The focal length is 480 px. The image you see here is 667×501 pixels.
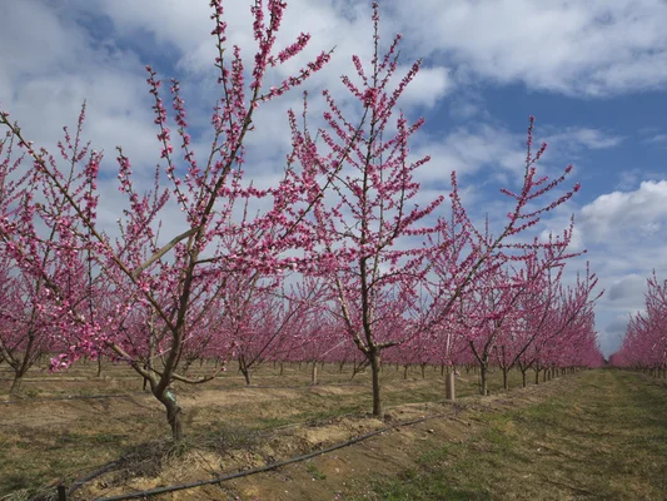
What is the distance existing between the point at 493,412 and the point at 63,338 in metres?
12.3

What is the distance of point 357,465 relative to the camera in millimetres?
7349

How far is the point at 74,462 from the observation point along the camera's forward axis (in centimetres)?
820

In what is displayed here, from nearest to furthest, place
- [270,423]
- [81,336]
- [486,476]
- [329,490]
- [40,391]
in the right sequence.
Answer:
1. [81,336]
2. [329,490]
3. [486,476]
4. [270,423]
5. [40,391]

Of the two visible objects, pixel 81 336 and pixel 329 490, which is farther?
pixel 329 490

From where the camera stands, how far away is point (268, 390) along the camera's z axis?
19.1 metres

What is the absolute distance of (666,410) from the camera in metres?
19.2

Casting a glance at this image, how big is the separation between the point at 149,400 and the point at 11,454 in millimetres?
6565

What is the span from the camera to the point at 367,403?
58.7 feet

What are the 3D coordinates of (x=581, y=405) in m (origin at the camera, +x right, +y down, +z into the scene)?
(11.27, 7.03, 21.84)

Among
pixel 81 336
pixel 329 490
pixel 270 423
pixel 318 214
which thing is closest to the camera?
pixel 81 336

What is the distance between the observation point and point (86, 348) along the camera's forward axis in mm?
4690

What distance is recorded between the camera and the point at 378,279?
9.30 m

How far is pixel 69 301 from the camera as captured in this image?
5.04m

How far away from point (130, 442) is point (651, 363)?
5541cm

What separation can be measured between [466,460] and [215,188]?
6.82 meters

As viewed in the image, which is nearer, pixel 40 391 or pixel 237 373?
pixel 40 391

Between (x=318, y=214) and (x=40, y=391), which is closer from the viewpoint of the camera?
(x=318, y=214)

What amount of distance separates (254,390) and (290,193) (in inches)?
601

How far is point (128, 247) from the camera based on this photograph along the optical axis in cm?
742

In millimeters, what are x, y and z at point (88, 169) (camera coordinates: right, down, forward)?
(-2609, -858, 5083)

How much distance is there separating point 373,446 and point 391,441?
0.68 metres

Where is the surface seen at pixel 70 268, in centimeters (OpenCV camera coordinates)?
(-298, 21, 543)
